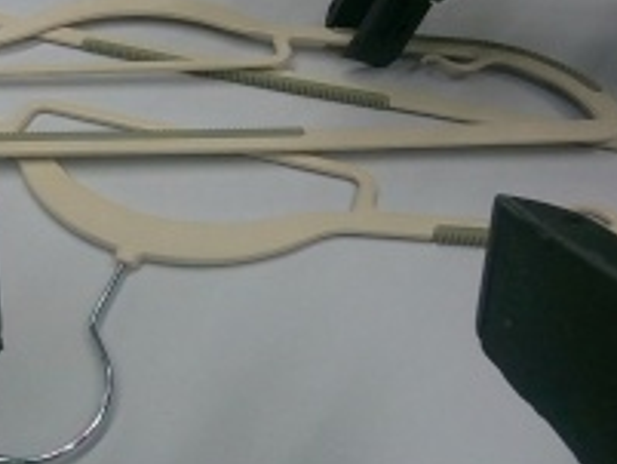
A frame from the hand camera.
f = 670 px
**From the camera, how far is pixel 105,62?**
0.303 metres

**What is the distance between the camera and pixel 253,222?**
0.250 metres

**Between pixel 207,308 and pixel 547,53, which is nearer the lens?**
Pixel 207,308

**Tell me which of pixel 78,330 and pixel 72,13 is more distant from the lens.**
Pixel 72,13

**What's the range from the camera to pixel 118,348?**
0.208 metres

